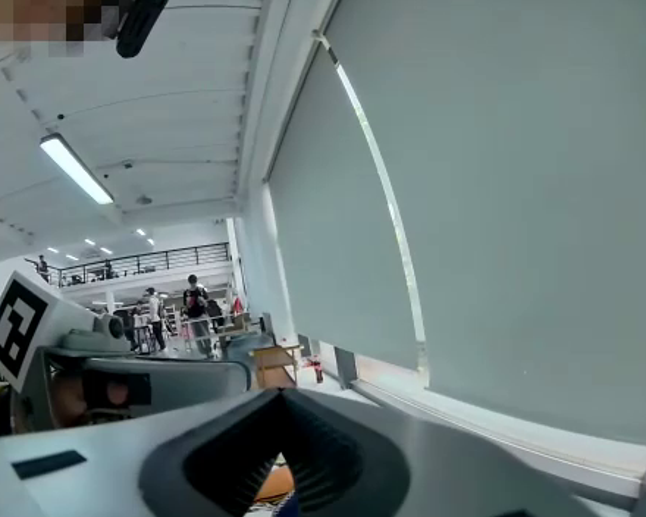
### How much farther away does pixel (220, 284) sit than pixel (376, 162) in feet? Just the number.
12.1

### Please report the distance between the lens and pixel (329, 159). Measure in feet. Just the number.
4.1

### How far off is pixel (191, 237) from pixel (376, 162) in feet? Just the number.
15.9

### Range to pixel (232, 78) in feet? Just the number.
4.7

